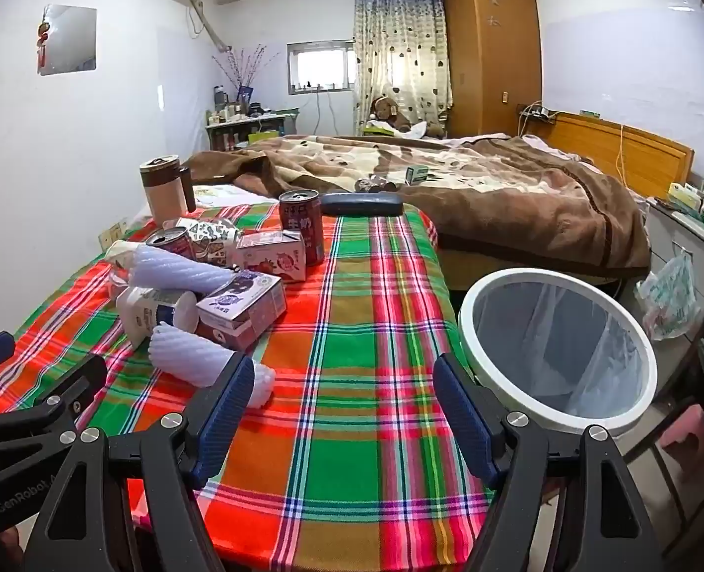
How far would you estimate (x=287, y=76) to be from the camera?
2.286 metres

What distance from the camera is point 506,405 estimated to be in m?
0.199

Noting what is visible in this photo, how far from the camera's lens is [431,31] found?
195.6cm

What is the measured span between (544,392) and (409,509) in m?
0.349

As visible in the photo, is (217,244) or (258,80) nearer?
(217,244)

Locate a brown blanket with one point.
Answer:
[472,190]

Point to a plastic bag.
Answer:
(671, 294)

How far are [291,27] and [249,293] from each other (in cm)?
296.5

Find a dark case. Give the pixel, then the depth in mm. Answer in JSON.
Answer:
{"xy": [363, 204], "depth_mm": 507}

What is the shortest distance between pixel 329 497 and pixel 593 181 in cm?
126.3

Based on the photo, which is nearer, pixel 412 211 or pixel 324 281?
pixel 324 281

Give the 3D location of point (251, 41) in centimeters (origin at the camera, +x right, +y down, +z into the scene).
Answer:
(-89.5, -224.8, 204.0)

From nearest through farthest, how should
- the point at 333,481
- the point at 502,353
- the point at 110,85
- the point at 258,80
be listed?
the point at 333,481 → the point at 502,353 → the point at 110,85 → the point at 258,80

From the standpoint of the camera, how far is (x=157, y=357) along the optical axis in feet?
0.664

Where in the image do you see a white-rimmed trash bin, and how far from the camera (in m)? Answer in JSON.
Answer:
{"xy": [559, 349], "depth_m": 0.350}

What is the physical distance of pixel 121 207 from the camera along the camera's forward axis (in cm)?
127.0

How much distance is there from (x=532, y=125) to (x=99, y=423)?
8.134 ft

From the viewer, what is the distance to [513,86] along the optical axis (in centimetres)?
163.6

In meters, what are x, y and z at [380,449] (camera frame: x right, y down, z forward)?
(0.018, 0.102, 0.171)

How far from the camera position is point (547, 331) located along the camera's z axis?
1.171 ft

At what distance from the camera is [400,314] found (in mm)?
288
